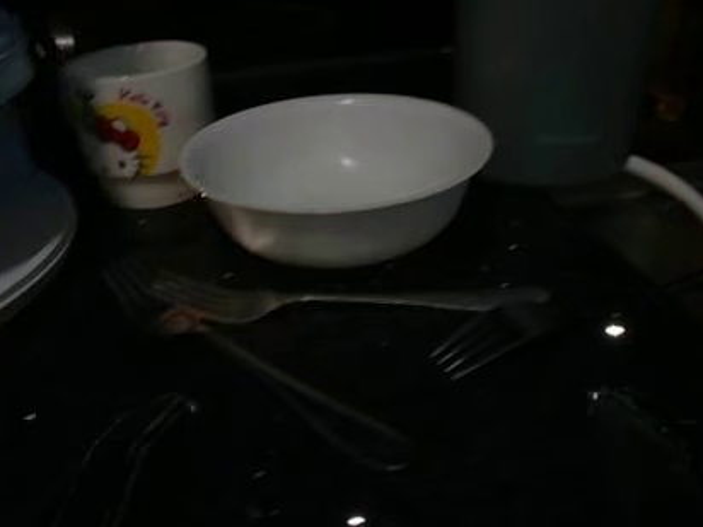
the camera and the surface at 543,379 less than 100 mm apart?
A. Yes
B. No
B
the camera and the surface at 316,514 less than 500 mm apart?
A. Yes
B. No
A
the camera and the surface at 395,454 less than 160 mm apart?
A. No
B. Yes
A
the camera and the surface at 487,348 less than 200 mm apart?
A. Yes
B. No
B
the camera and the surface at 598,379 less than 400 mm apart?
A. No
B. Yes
B
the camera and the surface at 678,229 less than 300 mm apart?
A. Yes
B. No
B
